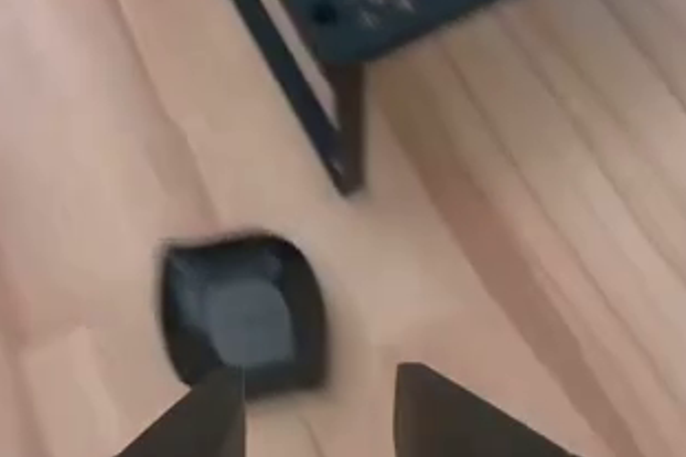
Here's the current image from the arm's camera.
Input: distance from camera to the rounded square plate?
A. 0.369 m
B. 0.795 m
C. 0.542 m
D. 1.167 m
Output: A. 0.369 m
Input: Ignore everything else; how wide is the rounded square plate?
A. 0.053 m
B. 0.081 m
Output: B. 0.081 m
